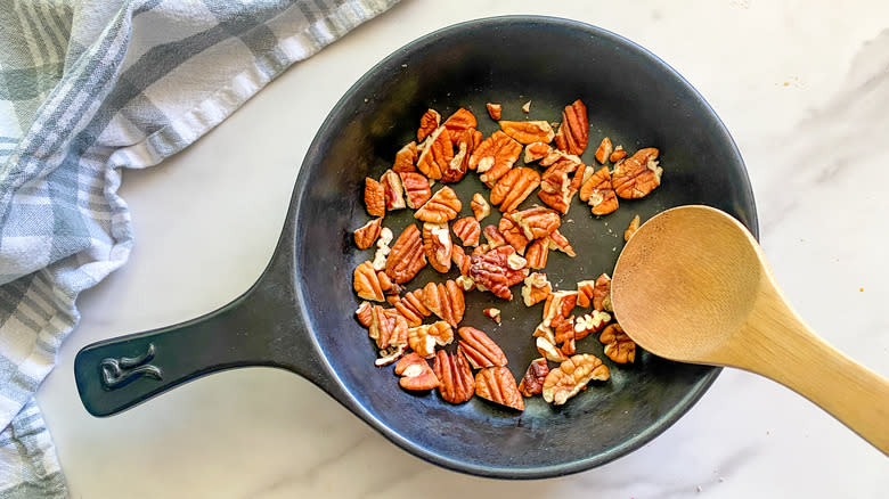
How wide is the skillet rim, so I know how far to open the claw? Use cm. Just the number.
20.7
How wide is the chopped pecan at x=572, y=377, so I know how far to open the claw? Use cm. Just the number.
1.6
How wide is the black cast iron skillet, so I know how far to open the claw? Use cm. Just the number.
21.3
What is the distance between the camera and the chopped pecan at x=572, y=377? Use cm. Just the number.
46.9
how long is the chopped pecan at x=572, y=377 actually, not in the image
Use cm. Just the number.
3.2
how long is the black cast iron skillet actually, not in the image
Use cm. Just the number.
32.7
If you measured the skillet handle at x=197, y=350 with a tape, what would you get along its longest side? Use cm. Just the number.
10.1
